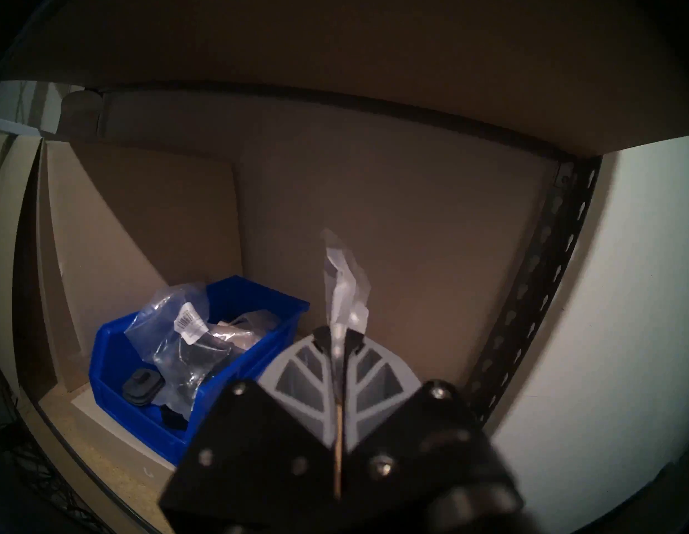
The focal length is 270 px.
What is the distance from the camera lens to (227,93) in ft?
1.26

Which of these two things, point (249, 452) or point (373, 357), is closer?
point (249, 452)

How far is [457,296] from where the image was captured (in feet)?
1.18

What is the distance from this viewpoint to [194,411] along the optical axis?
0.491 feet

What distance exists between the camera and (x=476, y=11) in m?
0.10

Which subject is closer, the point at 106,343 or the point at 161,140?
the point at 106,343

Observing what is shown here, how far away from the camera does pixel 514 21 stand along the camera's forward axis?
100 millimetres

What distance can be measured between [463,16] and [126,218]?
0.988ft

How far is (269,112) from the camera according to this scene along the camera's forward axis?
1.226 feet

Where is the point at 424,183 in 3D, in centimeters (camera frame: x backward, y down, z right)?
(-33.9, -10.6, 10.3)

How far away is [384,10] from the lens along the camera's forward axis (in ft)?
0.42

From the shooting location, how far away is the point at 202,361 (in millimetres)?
209

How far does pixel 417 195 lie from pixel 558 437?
442 mm

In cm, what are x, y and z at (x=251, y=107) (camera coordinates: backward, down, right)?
(-37.9, -24.1, -14.0)

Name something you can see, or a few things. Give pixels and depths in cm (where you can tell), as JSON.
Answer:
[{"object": "small clear plastic bag", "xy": [346, 288]}, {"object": "small bright blue plastic bin", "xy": [114, 354], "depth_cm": 17.8}]

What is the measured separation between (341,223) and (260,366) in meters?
0.23

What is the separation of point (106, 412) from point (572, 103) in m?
0.42

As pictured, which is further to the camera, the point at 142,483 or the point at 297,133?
the point at 297,133
